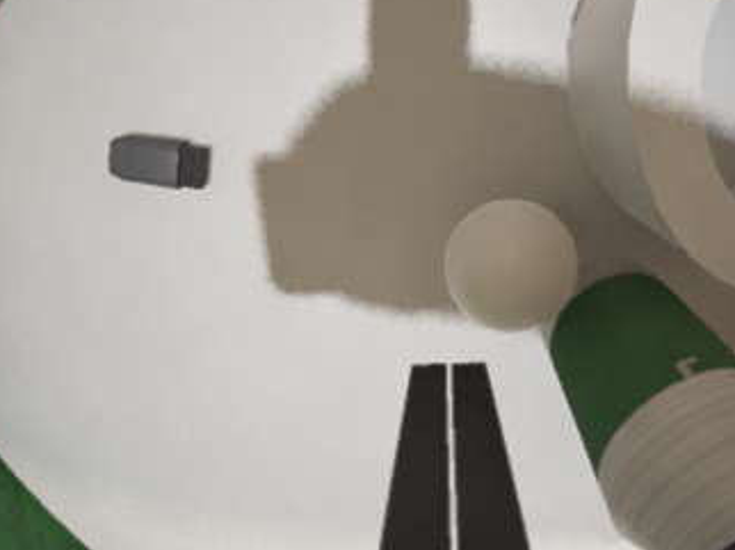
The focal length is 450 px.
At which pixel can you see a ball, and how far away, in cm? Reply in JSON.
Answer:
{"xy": [510, 265], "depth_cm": 11.0}

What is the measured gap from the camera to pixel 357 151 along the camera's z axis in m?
0.142

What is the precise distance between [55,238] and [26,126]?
5.1cm

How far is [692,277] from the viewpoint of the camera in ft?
0.459

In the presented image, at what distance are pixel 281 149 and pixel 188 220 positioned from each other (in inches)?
1.81

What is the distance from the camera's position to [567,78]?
0.122 meters

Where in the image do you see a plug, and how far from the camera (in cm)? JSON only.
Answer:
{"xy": [158, 163], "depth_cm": 14.2}

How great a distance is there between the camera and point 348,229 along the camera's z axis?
0.500 feet

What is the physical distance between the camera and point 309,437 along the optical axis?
19.3cm

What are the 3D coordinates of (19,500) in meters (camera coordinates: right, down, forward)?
(-0.303, 0.182, 0.271)

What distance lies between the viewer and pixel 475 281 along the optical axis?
115mm

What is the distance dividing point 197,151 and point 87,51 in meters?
0.070

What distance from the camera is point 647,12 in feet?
0.236

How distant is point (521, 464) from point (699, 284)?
0.112 metres

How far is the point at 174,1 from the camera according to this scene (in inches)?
5.06

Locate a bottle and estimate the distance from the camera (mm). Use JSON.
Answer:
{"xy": [688, 448], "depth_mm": 67}

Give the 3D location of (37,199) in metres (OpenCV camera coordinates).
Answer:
(-0.151, -0.033, 0.166)

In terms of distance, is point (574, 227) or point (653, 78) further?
point (574, 227)
